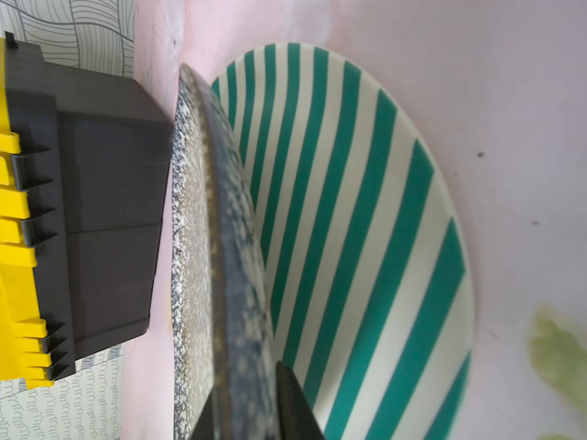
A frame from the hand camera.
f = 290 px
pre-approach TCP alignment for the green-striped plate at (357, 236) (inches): 1.9 to the right, then 0.8 up
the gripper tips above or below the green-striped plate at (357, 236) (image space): below
